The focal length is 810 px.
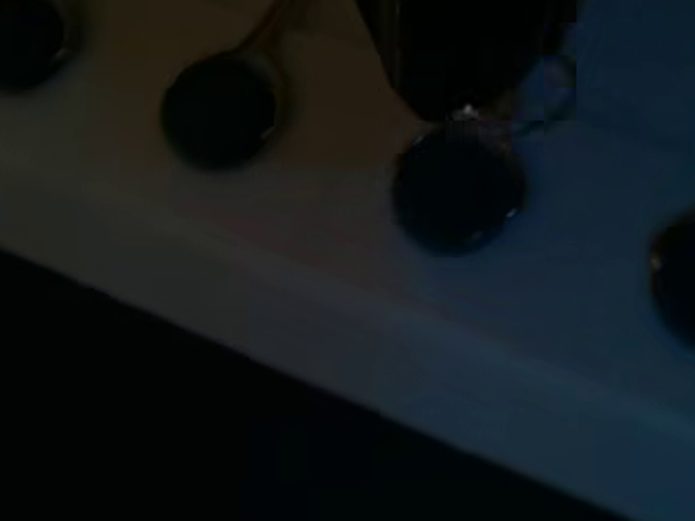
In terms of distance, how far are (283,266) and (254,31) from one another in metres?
0.046

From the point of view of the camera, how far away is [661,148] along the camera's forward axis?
14.0cm

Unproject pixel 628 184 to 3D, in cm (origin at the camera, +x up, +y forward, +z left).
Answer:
(1.3, 14.0, -4.9)

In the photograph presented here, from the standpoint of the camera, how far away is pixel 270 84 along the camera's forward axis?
0.503 ft

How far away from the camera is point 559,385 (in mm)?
140

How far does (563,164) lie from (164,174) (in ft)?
0.249

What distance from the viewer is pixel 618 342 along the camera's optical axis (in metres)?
0.138

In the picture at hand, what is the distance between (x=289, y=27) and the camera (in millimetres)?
157

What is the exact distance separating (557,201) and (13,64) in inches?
4.44

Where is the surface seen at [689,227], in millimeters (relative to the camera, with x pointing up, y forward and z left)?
(6, 137, -59)

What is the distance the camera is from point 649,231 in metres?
0.139

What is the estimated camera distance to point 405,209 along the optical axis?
148 mm

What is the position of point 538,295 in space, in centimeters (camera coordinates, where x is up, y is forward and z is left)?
(-0.6, 14.2, -3.4)

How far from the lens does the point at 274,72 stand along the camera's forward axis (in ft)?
0.511

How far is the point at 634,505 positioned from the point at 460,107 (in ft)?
0.264

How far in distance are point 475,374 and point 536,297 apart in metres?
0.017

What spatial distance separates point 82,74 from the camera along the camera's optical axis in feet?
0.543

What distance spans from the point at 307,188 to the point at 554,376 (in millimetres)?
56
